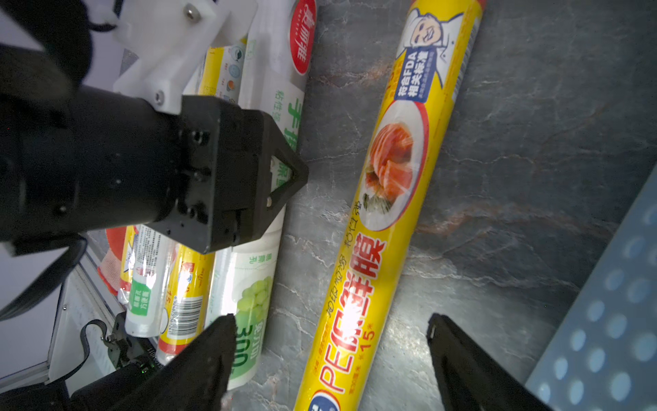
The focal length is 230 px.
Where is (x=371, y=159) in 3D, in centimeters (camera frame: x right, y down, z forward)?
(2.5, -2.3, 13.6)

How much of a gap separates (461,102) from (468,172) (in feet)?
0.137

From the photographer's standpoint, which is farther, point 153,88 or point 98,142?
point 153,88

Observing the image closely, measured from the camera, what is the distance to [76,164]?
0.230 ft

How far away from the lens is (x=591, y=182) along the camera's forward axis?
0.386 feet

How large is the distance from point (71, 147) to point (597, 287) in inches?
8.29

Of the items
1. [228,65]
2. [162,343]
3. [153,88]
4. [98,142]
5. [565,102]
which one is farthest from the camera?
[162,343]

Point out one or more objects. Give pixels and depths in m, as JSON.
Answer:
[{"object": "yellow roll", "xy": [384, 220], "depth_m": 0.128}]

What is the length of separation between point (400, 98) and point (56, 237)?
0.150 meters

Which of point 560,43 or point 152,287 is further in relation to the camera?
point 152,287

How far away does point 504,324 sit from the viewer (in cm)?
13.3

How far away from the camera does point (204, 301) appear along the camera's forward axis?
222mm

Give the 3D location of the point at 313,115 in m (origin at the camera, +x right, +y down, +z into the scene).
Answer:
(-0.013, -0.067, 0.194)

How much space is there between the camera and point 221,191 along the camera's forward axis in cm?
9.9

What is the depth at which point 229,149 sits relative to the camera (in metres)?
0.099

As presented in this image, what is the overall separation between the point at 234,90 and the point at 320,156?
86mm

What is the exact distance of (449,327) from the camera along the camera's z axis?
83 mm

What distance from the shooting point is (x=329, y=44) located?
0.189m
